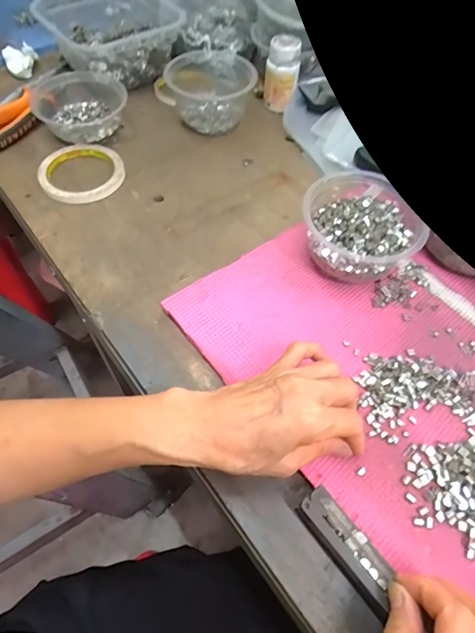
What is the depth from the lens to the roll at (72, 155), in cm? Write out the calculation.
Edge pixels: (37, 174), (125, 174)
Real span across the view: about 10.6 cm
Apparent span = 125 - 37 = 88 px
Focal length: about 410 px
Distance from the camera = focal length * real span / apparent span = 410 * 10.6 / 88 = 49.4 cm
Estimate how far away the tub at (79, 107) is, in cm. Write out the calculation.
Edge pixels: (30, 103), (126, 103)
Real span across the view: about 12.6 cm
Apparent span = 126 - 30 = 96 px
Distance from the camera = focal length * real span / apparent span = 410 * 12.6 / 96 = 53.8 cm
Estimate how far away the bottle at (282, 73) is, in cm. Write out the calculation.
Edge pixels: (287, 34), (276, 113)
Real span across the view: about 10.8 cm
Apparent span = sqrt((287 - 276)^2 + (113 - 34)^2) = 80 px
Distance from the camera = focal length * real span / apparent span = 410 * 10.8 / 80 = 55.4 cm
